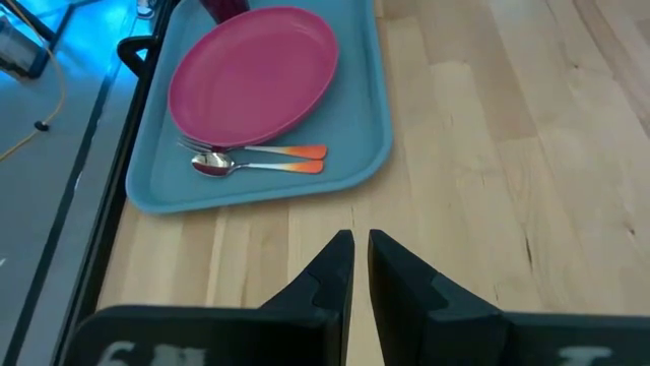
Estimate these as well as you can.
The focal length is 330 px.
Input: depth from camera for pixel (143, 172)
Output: 44.8 cm
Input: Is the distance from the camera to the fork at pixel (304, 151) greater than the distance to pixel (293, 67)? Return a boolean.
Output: False
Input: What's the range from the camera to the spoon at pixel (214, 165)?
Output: 41.6 cm
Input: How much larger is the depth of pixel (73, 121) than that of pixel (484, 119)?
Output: 160.0 cm
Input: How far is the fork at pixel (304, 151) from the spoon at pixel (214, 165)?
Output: 11.5 cm
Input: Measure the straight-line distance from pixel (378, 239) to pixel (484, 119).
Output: 34.4 cm
